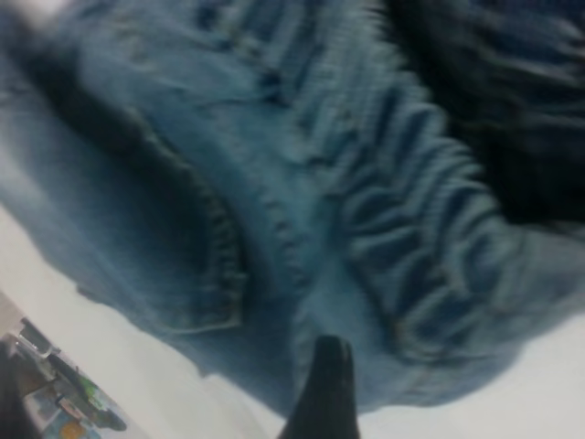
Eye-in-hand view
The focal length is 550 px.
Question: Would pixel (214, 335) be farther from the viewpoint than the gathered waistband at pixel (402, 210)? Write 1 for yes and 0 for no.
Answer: 1

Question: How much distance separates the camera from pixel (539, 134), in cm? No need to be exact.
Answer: 14 centimetres from the camera.

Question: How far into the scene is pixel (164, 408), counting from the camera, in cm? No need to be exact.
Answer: Somewhere near 70 centimetres.

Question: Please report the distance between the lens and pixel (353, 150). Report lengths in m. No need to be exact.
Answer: I'd say 0.13 metres.

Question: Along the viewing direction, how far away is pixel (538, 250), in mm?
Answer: Roughly 102 millimetres.

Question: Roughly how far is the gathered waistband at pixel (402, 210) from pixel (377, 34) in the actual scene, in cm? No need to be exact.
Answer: Best guess: 4 centimetres.

